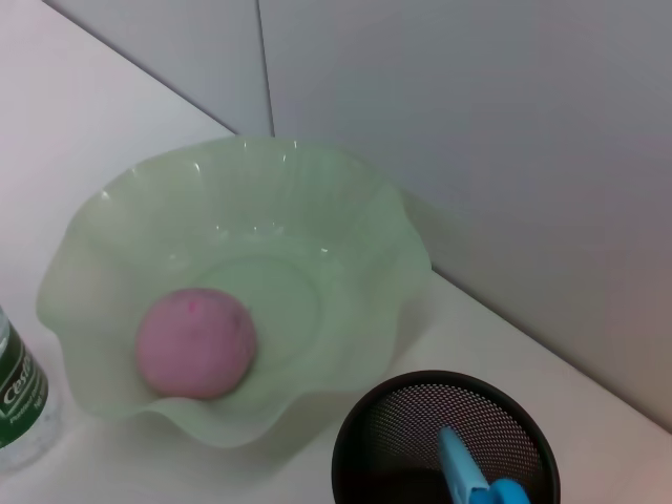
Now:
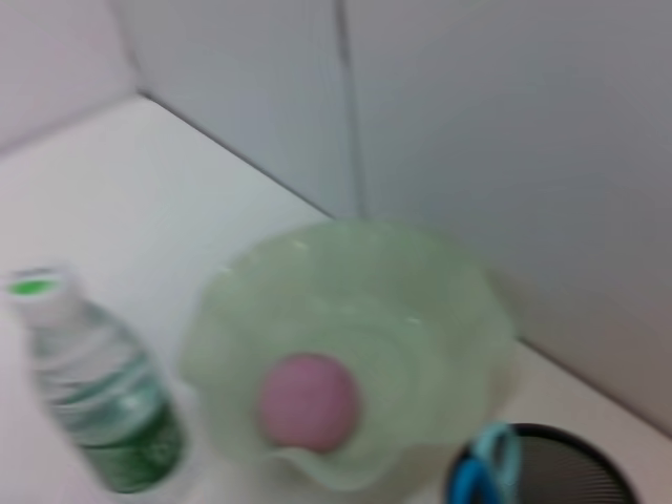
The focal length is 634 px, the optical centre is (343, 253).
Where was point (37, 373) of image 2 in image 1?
out of view
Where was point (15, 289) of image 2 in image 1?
out of view
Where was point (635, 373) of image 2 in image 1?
[553, 308]
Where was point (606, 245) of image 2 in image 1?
[530, 167]
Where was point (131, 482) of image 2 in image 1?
out of view
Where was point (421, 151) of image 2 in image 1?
[329, 55]
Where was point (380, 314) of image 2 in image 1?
[284, 244]
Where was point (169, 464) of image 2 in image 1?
[26, 420]
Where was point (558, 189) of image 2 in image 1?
[479, 101]
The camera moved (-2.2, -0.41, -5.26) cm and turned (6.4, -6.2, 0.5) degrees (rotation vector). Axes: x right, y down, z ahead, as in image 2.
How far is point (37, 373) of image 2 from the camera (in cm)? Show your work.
In image 1: out of view, so can't triangulate
Depth ≈ 32.2 cm
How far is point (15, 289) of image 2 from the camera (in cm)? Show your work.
In image 1: out of view, so can't triangulate
Depth ≈ 28.9 cm
